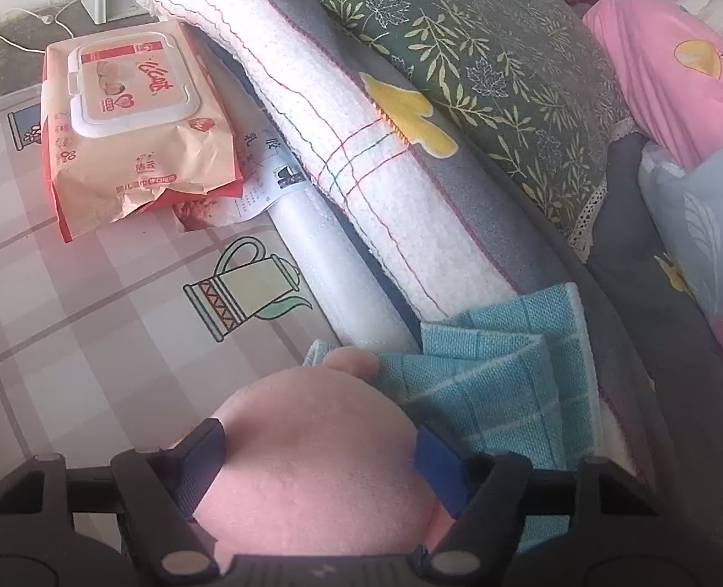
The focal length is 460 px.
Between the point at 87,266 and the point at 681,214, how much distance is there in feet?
1.509

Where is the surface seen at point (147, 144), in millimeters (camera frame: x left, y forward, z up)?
(110, 211, 80)

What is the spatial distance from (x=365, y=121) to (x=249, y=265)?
100 mm

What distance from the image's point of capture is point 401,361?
20.6 cm

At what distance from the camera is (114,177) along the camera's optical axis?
0.207m

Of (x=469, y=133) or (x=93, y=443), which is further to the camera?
(x=469, y=133)

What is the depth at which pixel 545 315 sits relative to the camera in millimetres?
198

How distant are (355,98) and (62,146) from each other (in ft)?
0.508

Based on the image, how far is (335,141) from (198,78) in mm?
105

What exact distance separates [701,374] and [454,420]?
0.919 feet

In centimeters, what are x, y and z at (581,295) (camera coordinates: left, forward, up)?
(-11.3, 21.5, 0.1)

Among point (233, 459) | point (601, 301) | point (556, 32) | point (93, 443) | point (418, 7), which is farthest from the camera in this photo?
point (556, 32)

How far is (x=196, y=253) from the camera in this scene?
0.791ft

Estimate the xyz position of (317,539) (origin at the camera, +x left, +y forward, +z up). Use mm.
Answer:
(12, 123, -74)

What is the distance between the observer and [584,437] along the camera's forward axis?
0.186 m

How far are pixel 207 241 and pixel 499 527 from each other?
223mm

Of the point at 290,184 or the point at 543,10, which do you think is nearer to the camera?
the point at 290,184

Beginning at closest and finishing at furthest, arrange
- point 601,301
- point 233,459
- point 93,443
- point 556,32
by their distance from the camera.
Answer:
1. point 233,459
2. point 93,443
3. point 601,301
4. point 556,32

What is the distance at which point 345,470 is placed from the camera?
5.24 inches

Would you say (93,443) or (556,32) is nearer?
(93,443)

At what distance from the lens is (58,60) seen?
223 millimetres

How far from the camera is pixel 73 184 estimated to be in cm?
19.3

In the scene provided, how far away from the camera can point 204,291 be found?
9.12 inches
